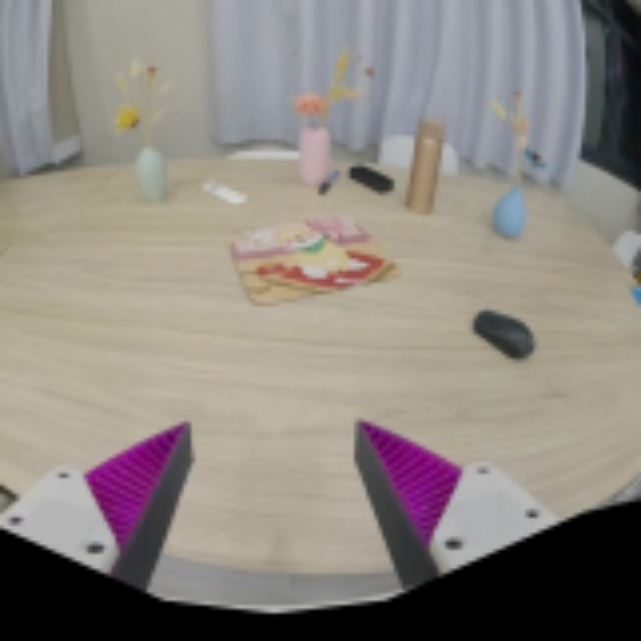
Question: Give the 3D distance separating the small dark mouse at (503, 332) and the spot at pixel (475, 113).
Answer: Approximately 119.7 centimeters

Question: Where in the image can you see the round wooden table?
Answer: (109, 332)

Question: Find a brown bottle and give the pixel.
Answer: (427, 165)

Question: Check whether the camera can see a pink bottle.
Answer: Yes

